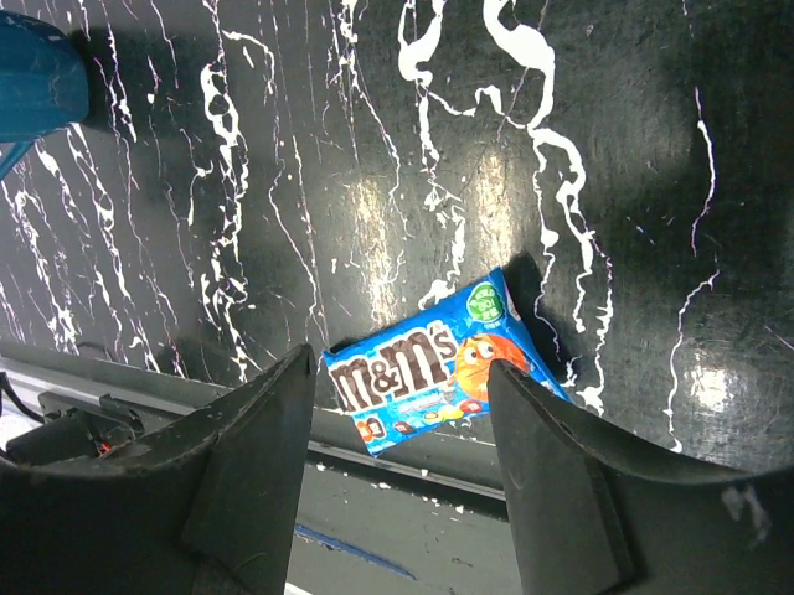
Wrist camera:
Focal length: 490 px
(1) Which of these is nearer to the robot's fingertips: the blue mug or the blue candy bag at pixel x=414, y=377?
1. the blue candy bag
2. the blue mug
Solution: 1
